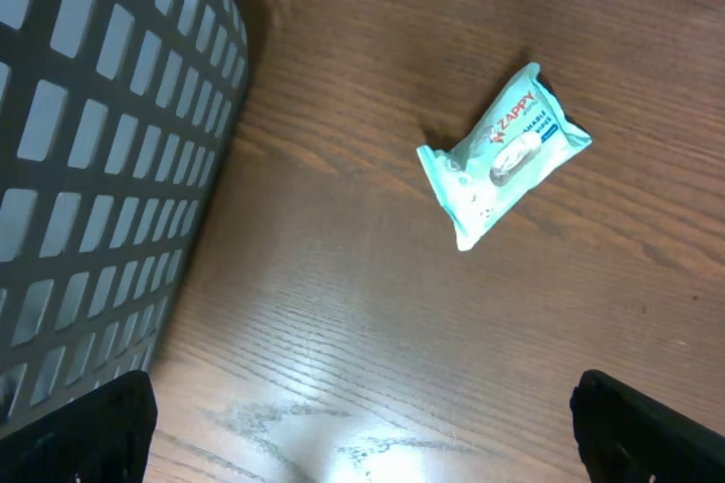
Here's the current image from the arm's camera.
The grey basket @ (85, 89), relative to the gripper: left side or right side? left
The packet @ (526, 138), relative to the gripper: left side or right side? right
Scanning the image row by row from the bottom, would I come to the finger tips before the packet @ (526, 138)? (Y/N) Y
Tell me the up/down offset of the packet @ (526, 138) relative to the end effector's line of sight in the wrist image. up: 0.5 centimetres
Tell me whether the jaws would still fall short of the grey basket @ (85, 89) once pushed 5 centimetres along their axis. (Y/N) Y
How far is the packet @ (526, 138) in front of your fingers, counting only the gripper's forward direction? approximately 22.8 centimetres
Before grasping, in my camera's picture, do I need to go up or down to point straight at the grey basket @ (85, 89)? up
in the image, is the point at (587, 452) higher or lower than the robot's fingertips lower
